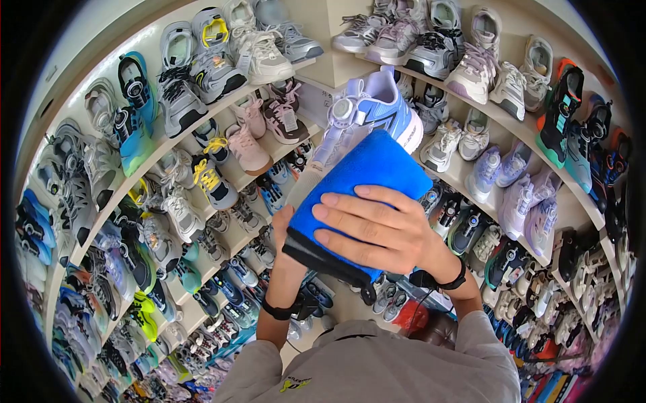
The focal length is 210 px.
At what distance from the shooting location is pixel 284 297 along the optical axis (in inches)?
13.49

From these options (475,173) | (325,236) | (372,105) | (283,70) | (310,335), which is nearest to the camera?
(325,236)

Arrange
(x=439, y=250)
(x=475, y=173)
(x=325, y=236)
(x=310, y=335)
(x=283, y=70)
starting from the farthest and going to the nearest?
(x=310, y=335)
(x=475, y=173)
(x=283, y=70)
(x=439, y=250)
(x=325, y=236)

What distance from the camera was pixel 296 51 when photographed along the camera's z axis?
39.3 centimetres

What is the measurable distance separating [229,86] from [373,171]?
13.37 inches

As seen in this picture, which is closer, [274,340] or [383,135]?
[383,135]

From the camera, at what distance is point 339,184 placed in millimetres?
189

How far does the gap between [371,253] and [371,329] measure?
0.45m

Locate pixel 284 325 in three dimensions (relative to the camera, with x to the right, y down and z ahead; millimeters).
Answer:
(-90, 246, 370)

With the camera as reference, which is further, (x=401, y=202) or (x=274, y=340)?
(x=274, y=340)

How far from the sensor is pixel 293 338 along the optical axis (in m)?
1.27

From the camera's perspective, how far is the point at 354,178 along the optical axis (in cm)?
18.8

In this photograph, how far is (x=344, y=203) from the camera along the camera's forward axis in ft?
0.61

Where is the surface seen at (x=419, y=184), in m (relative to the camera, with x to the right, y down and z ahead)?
(0.094, -0.023, 0.197)

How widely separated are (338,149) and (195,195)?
1.931 feet

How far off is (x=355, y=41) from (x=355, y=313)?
1.62m

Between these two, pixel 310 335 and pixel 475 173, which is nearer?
pixel 475 173

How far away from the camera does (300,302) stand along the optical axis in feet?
1.22

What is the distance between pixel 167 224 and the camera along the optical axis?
53.8 centimetres

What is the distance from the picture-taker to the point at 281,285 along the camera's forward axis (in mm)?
330

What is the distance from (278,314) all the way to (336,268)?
9.86 inches

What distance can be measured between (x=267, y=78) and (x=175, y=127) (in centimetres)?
21.6

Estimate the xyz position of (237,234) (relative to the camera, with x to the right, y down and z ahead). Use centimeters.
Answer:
(-37.3, 11.6, 79.3)
